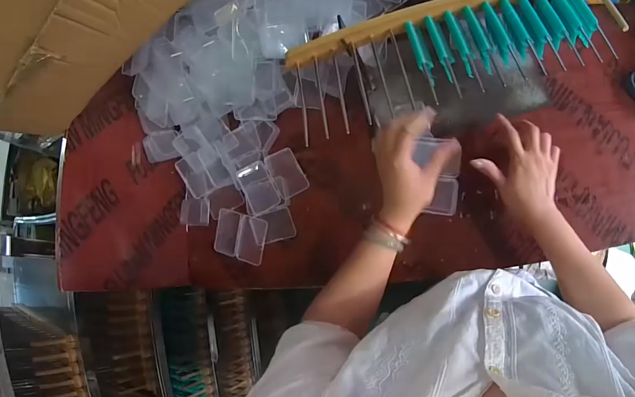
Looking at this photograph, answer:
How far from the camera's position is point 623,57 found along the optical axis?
0.41 metres

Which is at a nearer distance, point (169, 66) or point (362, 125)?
point (169, 66)

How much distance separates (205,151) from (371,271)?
0.40 meters

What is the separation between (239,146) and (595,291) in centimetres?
60.9

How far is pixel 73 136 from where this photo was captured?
45.2 centimetres

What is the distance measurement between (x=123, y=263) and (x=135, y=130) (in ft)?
0.79

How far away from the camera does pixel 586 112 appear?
427mm

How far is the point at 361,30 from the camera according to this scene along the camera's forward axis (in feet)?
1.45

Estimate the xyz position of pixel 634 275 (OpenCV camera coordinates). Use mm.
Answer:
(1236, 342, 937)

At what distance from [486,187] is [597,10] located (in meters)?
0.45

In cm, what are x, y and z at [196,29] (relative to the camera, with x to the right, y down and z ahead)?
(-19.8, -25.4, 47.6)

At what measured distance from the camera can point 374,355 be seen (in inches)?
11.25

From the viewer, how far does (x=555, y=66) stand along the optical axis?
1.490ft

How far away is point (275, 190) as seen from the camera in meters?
0.60

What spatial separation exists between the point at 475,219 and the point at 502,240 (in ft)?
0.18

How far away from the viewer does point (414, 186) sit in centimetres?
41.6

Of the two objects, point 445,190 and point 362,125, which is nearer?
point 445,190

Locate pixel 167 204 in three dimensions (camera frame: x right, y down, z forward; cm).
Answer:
(-31.0, 1.6, 67.2)

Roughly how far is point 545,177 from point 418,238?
0.21 m

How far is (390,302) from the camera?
48.2 centimetres
